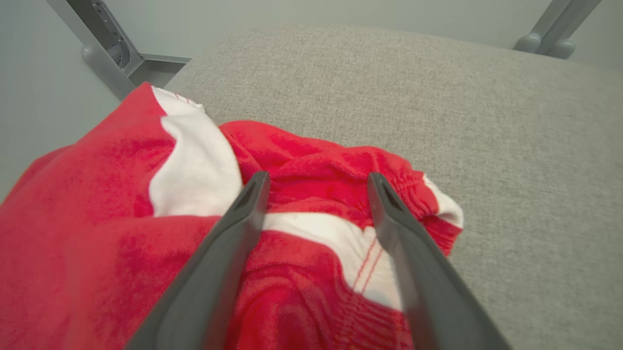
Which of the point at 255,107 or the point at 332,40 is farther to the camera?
the point at 332,40

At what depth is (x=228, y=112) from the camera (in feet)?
0.520

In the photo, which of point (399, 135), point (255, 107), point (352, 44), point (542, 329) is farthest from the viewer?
point (352, 44)

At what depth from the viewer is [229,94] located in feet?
0.556

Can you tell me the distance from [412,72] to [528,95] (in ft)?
0.242

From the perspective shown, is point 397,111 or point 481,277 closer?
point 481,277

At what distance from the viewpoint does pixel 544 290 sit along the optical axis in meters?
0.092

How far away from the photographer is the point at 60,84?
378 millimetres

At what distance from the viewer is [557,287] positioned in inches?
3.62

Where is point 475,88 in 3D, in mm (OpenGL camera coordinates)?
(106, 51, -151)

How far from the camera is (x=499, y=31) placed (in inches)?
15.81

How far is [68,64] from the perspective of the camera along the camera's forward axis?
0.382m

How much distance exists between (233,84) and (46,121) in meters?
0.437

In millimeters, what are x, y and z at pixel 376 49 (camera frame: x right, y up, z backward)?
(50, 91, -181)

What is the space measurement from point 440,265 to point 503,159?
0.094 meters

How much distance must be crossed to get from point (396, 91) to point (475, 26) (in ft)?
1.309

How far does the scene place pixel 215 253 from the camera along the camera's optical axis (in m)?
0.068
